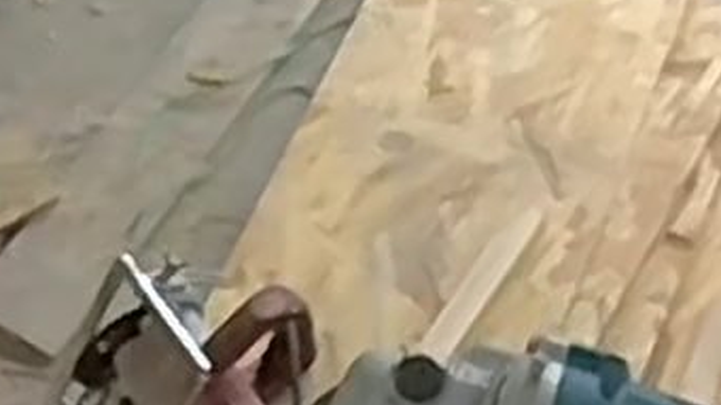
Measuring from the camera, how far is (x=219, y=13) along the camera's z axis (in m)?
1.699

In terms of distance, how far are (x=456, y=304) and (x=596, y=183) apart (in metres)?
0.177

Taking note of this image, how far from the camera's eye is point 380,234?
1.497 meters

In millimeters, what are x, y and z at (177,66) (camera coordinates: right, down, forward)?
(-195, -144, 1659)

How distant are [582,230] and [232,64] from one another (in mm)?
406

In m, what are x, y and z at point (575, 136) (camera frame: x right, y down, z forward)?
(0.210, -0.064, 1.539)

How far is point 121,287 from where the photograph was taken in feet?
4.371

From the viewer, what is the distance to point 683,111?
5.145 feet

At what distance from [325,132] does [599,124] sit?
0.879ft

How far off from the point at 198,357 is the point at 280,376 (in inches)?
3.88

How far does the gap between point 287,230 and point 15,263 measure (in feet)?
0.906

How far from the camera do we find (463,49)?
161.2 centimetres

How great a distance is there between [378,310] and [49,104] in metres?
0.441

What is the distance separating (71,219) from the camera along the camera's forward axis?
156.3 centimetres

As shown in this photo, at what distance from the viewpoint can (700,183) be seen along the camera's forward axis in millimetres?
1538

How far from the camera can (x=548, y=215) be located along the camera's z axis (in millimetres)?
1475

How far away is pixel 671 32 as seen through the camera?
5.195 ft

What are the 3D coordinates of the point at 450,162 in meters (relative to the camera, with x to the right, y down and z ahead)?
(0.087, -0.039, 1.514)
